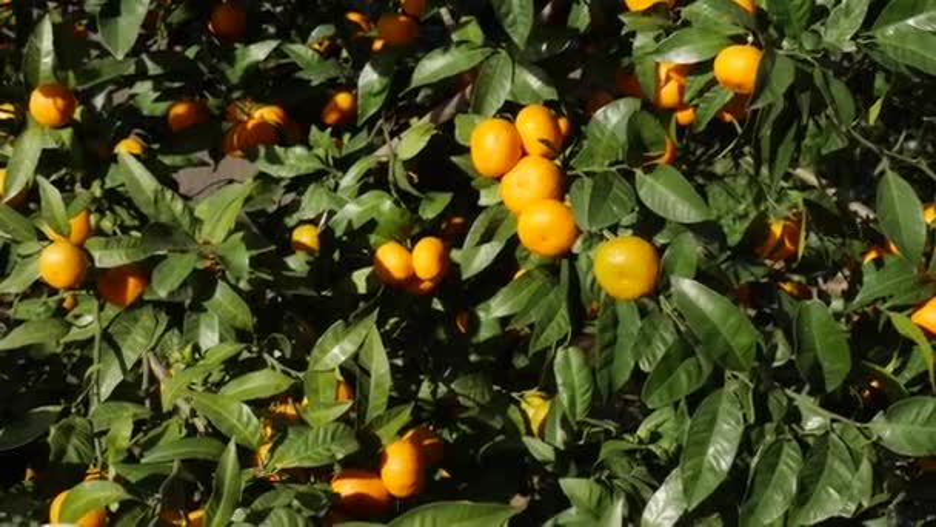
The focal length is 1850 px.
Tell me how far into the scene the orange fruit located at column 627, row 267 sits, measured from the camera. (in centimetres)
Approximately 148.1 cm.
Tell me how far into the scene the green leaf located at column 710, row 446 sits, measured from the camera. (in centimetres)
Approximately 146.4 cm.
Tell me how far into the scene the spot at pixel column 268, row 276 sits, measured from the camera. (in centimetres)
Approximately 162.6 cm.
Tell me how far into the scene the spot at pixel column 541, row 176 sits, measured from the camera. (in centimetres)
Approximately 158.6 cm.
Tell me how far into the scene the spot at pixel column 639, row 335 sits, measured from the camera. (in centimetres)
Approximately 151.3 cm.
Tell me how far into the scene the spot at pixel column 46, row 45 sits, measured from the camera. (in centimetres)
Approximately 166.8 cm.
